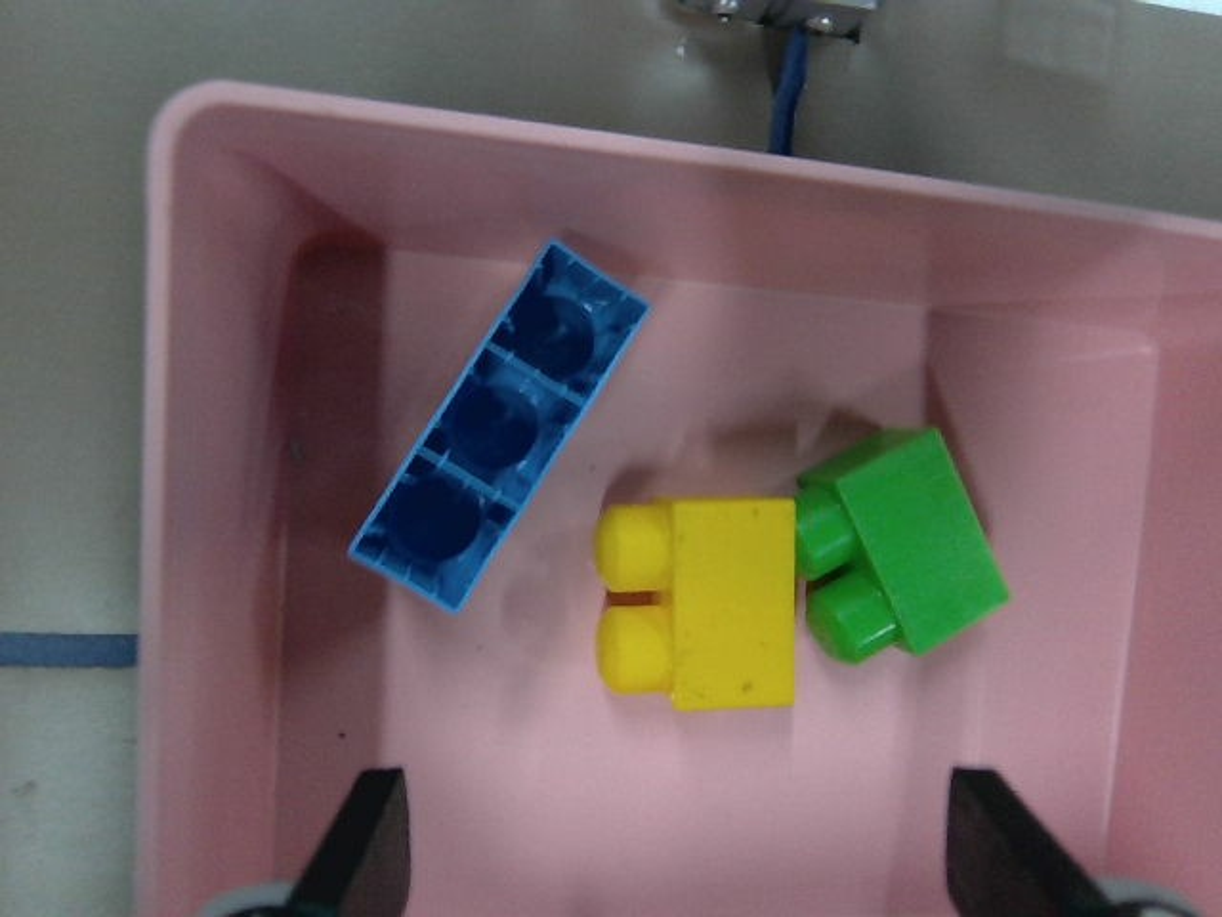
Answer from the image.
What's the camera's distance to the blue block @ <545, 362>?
27 cm
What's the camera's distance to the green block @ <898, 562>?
30 cm
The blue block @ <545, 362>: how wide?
4 cm
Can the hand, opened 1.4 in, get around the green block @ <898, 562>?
no
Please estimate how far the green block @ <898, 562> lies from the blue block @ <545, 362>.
14 cm
